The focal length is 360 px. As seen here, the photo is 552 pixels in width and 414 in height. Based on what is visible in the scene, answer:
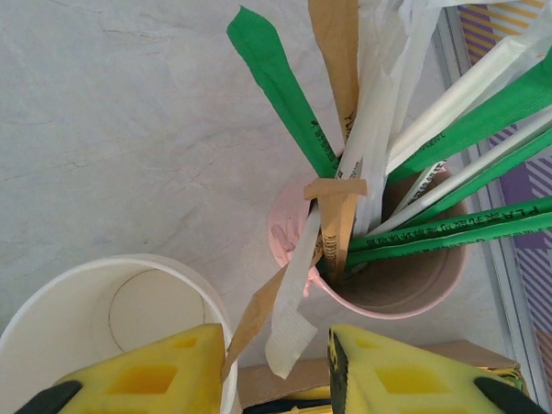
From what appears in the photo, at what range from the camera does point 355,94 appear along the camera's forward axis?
13.0cm

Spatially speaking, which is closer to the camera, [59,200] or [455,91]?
[455,91]

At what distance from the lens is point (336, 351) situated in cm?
8.2

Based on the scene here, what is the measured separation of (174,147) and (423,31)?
21.1 cm

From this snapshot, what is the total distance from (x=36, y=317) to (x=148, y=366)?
9.2 cm

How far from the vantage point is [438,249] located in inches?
7.95

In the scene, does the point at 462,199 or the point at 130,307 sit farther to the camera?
the point at 130,307

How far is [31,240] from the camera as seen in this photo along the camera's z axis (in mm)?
260

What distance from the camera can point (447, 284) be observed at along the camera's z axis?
7.63 inches

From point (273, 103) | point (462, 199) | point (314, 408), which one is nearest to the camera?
point (273, 103)

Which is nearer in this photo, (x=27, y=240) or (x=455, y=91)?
(x=455, y=91)

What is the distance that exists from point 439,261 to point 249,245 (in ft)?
0.460

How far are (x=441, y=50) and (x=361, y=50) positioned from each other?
26.7 centimetres

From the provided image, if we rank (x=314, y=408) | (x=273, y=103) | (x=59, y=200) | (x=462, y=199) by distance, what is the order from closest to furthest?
1. (x=273, y=103)
2. (x=462, y=199)
3. (x=314, y=408)
4. (x=59, y=200)

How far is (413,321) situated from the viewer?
12.15 inches

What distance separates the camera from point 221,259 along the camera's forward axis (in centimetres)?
28.3

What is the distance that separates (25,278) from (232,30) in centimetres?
25.2

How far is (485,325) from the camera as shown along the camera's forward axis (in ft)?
1.054

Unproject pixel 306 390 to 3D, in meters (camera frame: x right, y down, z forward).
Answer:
(0.020, 0.119, 0.234)

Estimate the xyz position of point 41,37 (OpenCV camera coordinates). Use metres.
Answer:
(-0.180, -0.130, 0.271)

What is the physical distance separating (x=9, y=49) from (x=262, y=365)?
1.013 ft

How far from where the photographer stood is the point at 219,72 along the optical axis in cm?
29.4

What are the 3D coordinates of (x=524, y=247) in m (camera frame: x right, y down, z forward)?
(0.258, 0.042, 0.375)
